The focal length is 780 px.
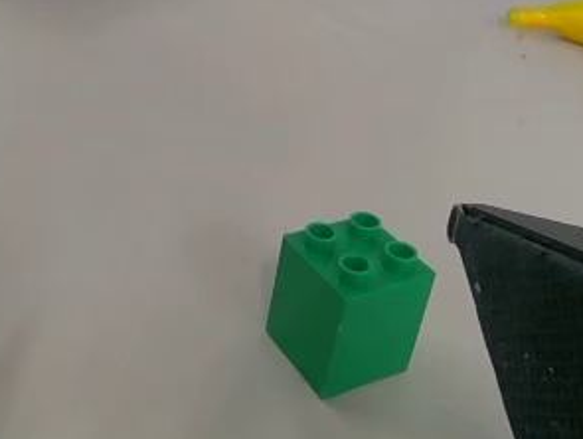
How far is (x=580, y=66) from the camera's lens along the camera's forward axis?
1.635 ft

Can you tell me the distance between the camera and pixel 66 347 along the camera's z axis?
240mm

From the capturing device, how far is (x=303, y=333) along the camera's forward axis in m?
0.238

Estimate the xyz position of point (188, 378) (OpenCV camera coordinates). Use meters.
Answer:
(-0.032, 0.049, 0.240)

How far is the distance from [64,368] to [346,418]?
0.086 m

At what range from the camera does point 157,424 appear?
0.223 metres

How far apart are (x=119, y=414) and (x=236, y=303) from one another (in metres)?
0.063

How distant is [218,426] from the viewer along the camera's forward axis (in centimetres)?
22.7

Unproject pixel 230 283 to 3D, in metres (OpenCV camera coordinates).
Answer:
(-0.022, 0.023, 0.278)

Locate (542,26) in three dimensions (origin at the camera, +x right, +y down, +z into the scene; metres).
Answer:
(0.160, -0.125, 0.531)

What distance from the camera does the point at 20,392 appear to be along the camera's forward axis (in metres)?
0.222

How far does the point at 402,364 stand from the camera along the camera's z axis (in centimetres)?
25.1

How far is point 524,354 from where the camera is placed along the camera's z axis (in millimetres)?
93

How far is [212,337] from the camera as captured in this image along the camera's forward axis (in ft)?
0.841

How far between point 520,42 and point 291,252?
13.61 inches

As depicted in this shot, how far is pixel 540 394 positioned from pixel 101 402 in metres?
0.162
